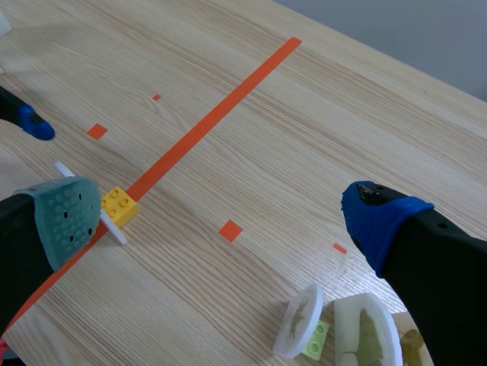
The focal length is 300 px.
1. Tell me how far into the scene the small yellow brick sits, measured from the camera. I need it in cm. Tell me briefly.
Looks like 31.6 centimeters.
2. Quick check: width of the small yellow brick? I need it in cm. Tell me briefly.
Maybe 2.8 centimeters.
